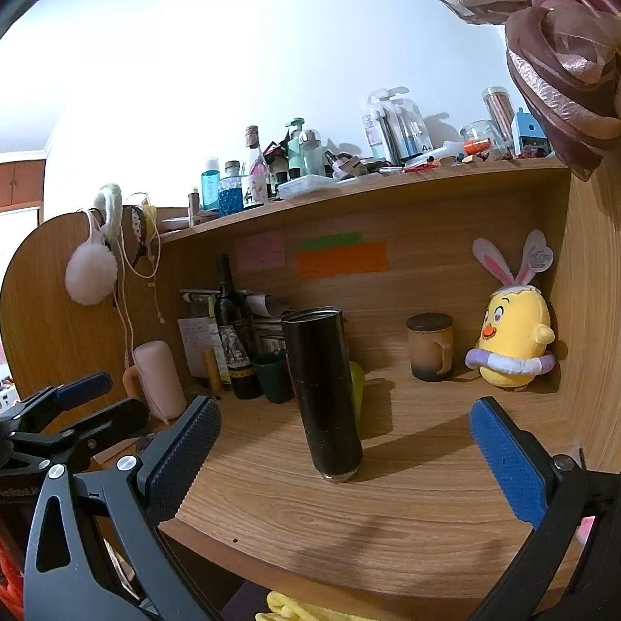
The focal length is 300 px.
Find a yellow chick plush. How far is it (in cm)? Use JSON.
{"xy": [510, 352], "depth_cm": 40.6}
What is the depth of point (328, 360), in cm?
28.5
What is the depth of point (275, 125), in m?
0.607
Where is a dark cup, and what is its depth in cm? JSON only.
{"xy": [272, 369], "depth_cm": 51.7}
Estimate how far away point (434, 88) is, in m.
0.475
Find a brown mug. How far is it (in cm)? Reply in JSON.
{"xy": [431, 333], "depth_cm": 51.2}
